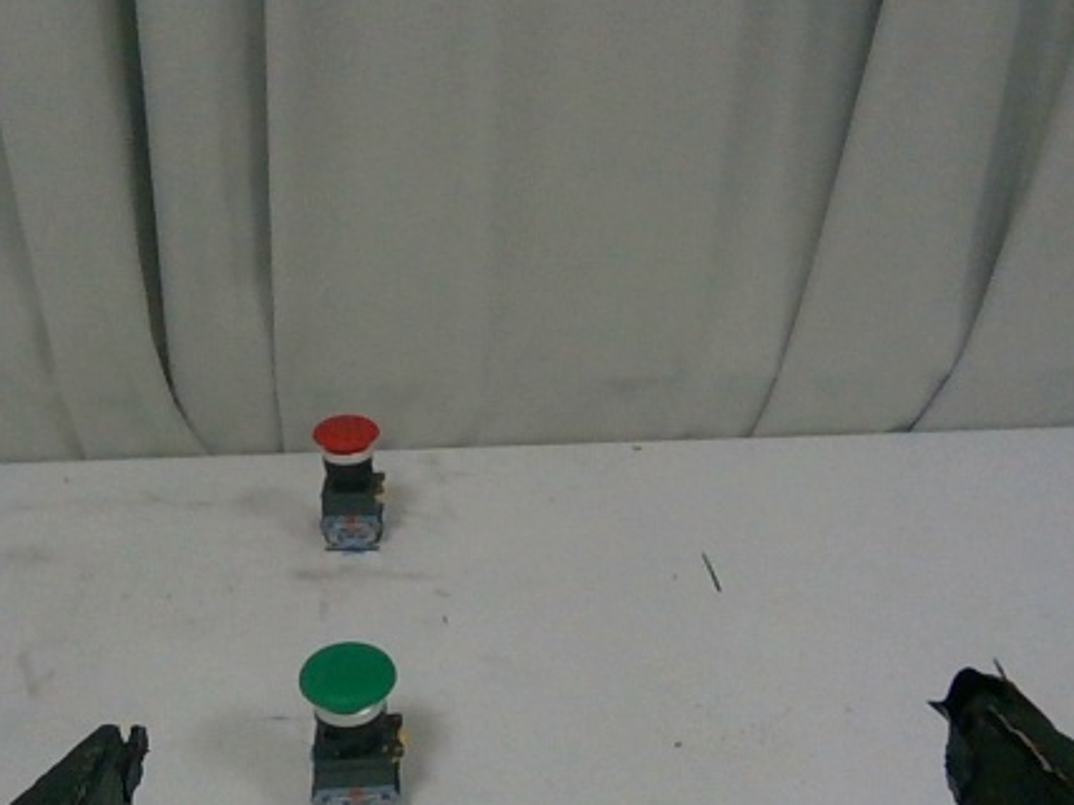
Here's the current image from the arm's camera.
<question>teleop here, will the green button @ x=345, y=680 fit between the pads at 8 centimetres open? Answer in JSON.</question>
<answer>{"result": true}</answer>
